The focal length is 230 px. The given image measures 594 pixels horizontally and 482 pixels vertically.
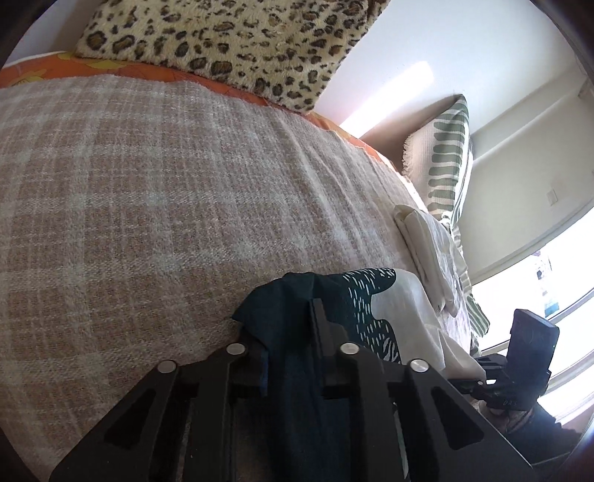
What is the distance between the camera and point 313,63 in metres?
0.25

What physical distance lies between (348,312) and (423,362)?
0.07 meters

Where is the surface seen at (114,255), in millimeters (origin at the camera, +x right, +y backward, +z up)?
(-82, -82, -5)

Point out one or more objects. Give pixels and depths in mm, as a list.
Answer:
- green-striped cushion [446, 156]: 630 mm

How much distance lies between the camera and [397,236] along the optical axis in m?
0.32

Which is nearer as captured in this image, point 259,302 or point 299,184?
point 259,302

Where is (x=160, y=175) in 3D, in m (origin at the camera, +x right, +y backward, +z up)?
(-0.079, -0.115, 0.041)

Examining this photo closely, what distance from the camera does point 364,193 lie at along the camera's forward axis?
0.30m

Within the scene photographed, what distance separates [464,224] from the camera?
1220 millimetres

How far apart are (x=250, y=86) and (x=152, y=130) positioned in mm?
173

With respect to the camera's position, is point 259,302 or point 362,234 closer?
point 259,302

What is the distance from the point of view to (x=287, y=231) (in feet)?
0.54

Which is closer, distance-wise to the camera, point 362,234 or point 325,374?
point 325,374

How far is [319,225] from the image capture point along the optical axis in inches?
7.50

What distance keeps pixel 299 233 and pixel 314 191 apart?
0.187 ft

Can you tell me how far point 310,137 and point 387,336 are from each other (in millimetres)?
249

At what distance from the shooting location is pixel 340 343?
8.4 cm

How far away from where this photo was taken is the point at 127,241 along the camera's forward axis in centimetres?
8.9
